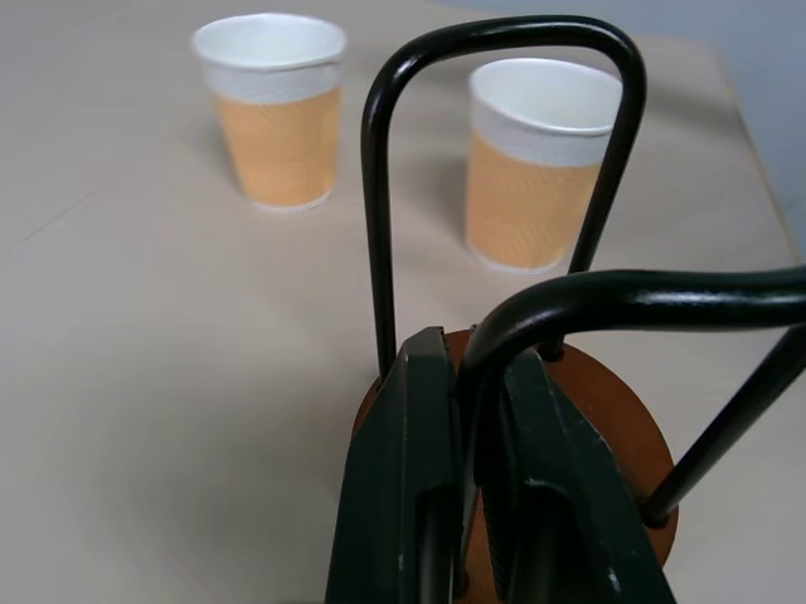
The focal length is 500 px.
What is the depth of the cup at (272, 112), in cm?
25.6
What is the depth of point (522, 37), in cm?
8.6
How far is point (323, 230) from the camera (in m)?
0.281
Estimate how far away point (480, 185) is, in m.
0.243
